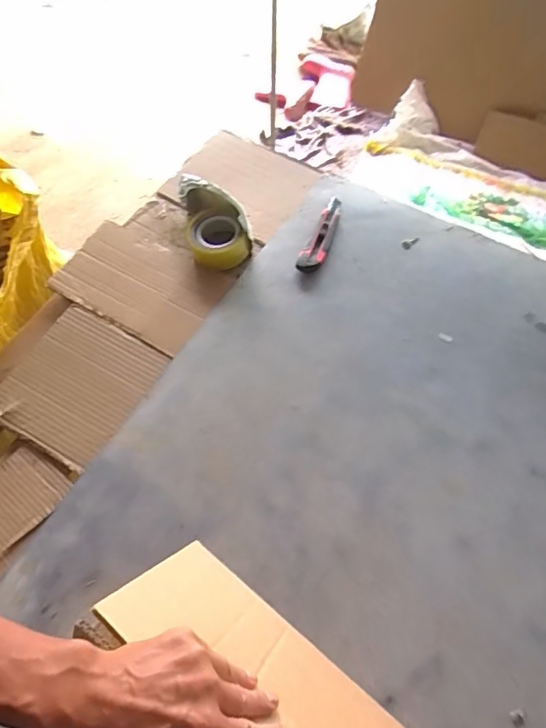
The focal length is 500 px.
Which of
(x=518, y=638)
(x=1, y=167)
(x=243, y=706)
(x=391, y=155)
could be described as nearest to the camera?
(x=243, y=706)

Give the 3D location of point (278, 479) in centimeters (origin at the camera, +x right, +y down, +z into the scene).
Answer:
(0.7, 14.9, 64.2)

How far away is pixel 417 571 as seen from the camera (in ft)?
1.913

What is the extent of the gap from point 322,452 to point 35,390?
1.352 ft

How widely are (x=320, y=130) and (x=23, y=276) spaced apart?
149.1 centimetres

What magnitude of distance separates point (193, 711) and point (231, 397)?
0.395 meters

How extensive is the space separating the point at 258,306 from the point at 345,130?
146.3 centimetres

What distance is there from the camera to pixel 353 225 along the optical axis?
32.28 inches

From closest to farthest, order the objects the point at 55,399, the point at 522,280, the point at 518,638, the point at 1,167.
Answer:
the point at 518,638 → the point at 55,399 → the point at 522,280 → the point at 1,167

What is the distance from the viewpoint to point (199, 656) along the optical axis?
1.223 ft

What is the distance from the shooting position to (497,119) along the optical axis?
1.783 m

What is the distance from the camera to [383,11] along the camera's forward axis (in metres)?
1.754

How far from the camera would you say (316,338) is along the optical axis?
29.12 inches

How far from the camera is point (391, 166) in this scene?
187.9 centimetres

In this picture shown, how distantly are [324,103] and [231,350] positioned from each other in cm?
175.1

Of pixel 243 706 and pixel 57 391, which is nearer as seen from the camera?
pixel 243 706

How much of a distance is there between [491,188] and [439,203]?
19.4 cm

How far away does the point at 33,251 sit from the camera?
79.5cm

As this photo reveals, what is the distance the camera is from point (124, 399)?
0.695 m

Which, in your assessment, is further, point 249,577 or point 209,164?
point 209,164

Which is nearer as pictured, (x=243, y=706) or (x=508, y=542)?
(x=243, y=706)

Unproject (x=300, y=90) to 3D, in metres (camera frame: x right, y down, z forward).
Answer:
(0.109, -1.099, 1.995)

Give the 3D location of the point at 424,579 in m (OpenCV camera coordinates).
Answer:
(0.177, 0.251, 0.578)
